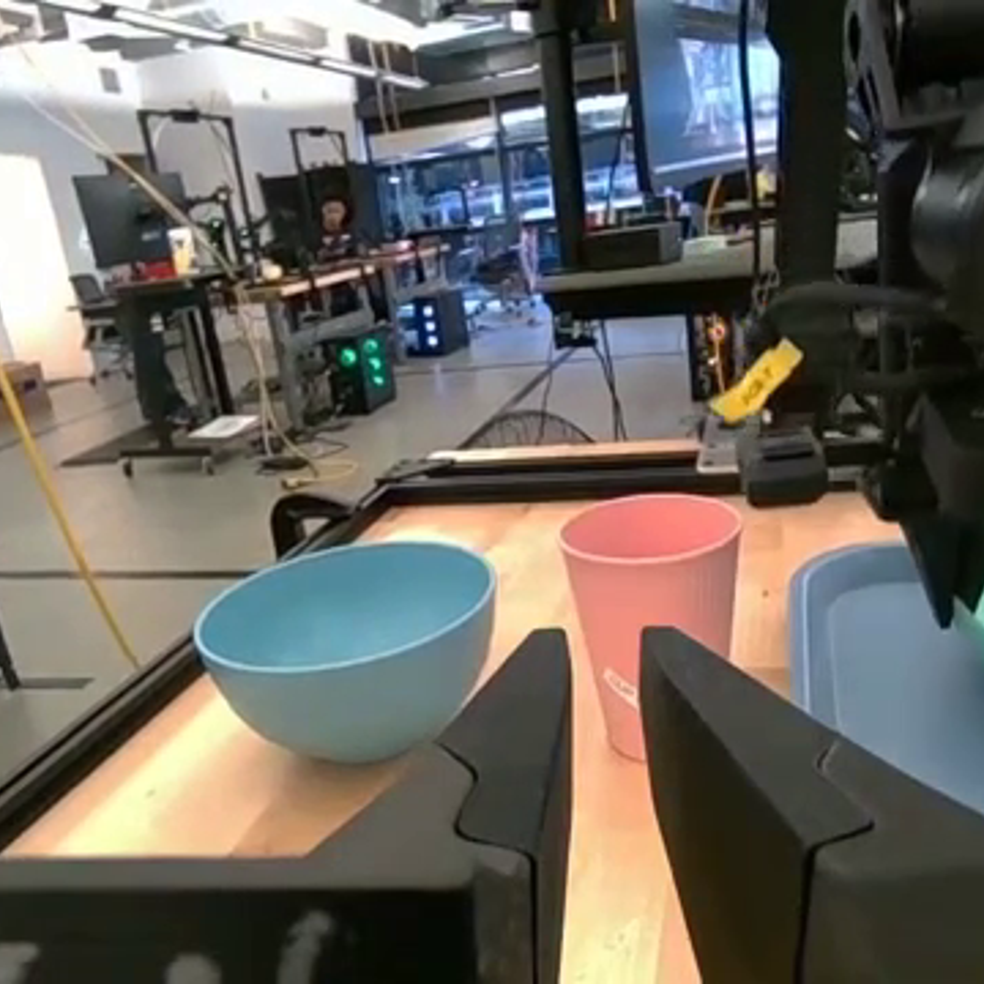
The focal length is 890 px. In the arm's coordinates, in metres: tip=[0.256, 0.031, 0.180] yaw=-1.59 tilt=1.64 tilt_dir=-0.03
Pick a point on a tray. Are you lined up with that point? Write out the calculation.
Tray: at (897, 684)
Spot straight below the gripper: below the picture
Gap right in the picture ≈ 0.165 m
Gap up in the picture ≈ 0.305 m
Picture right, in the arm's axes = (cos(yaw), sin(yaw)) = (cos(-1.59), sin(-1.59)) = (-0.019, -1.000)
Picture up, in the arm's axes = (-sin(yaw), cos(yaw)) = (1.000, -0.019)
Move = gap right × picture right + gap up × picture up = 0.165 × (-0.019, -1.000) + 0.305 × (1.000, -0.019) = (0.302, -0.171) m
Goal = tip + move = (0.256, 0.031) + (0.302, -0.171) = (0.558, -0.140) m
Length of the move = √(0.302² + (-0.171)²) = 0.347 m
Lined up (within 0.02 m)? 0.347 ≥ 0.02, so no
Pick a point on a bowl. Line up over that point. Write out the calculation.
Bowl: at (345, 668)
Spot straight below the gripper: below the picture
Gap right in the picture ≈ -0.100 m
Gap up in the picture ≈ 0.258 m
Picture right, in the arm's axes = (cos(yaw), sin(yaw)) = (cos(-1.59), sin(-1.59)) = (-0.019, -1.000)
Picture up, in the arm's axes = (-sin(yaw), cos(yaw)) = (1.000, -0.019)
Move = gap right × picture right + gap up × picture up = -0.100 × (-0.019, -1.000) + 0.258 × (1.000, -0.019) = (0.260, 0.095) m
Goal = tip + move = (0.256, 0.031) + (0.260, 0.095) = (0.516, 0.126) m
Length of the move = √(0.260² + 0.095²) = 0.277 m
Already lined up (within 0.02 m)? 0.277 ≥ 0.02, so no
